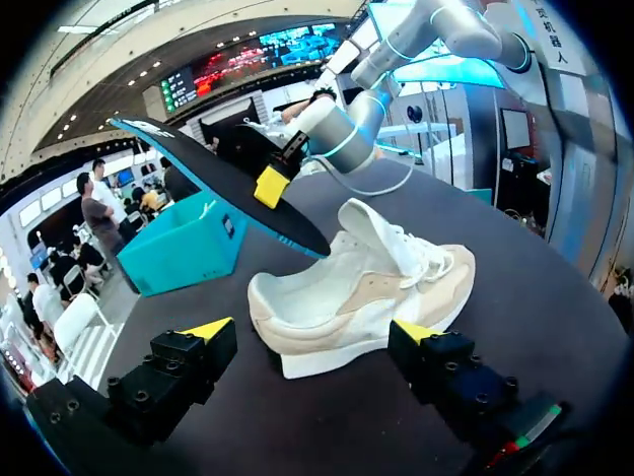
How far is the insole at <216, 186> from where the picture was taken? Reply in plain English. 139 mm or so.
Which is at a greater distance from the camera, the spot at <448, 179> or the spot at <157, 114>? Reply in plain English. The farther one is the spot at <157, 114>.
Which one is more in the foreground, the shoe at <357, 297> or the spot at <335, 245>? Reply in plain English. Looks like the shoe at <357, 297>.
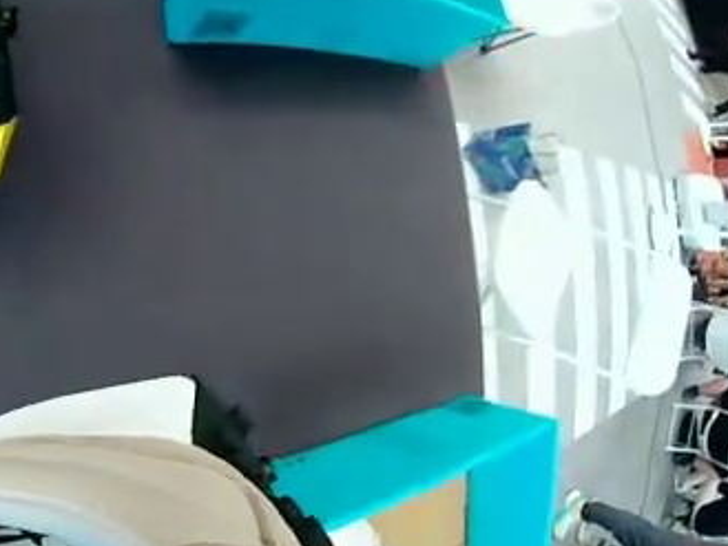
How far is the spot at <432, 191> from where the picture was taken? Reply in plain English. 532 mm or so.
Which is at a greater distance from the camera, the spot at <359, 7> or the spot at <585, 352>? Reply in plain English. The farther one is the spot at <585, 352>.
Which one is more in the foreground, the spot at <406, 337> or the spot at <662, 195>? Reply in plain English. Looks like the spot at <406, 337>.
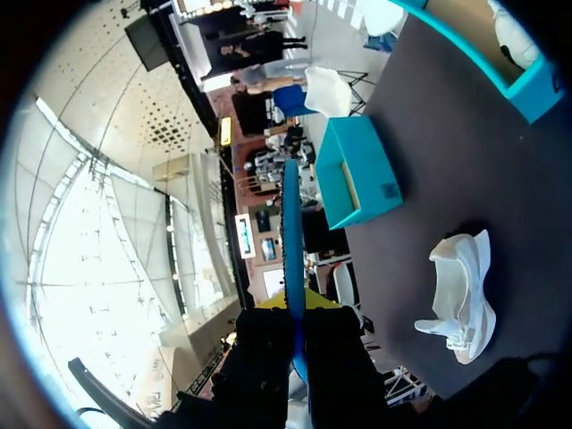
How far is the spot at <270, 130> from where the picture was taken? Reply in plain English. 5050 mm or so.
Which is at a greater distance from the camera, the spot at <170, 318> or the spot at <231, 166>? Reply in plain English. The farther one is the spot at <231, 166>.
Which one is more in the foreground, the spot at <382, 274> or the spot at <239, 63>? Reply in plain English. Looks like the spot at <382, 274>.
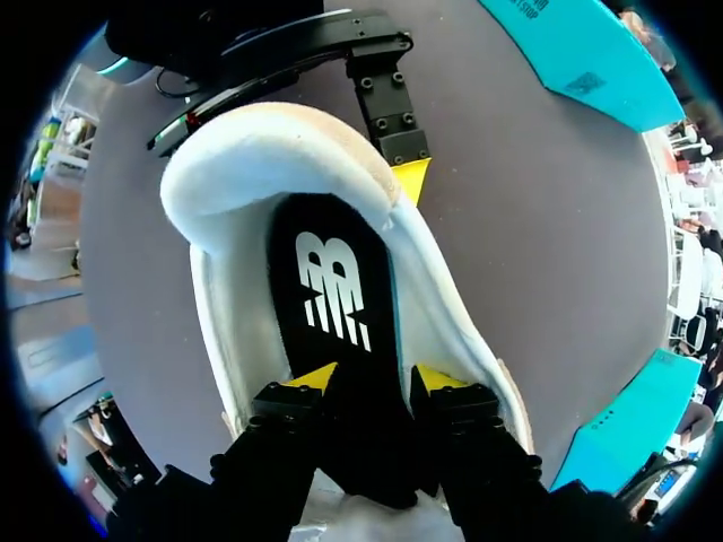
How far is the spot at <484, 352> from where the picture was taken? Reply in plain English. 79 mm or so.
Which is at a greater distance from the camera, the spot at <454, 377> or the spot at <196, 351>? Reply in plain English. The farther one is the spot at <196, 351>.
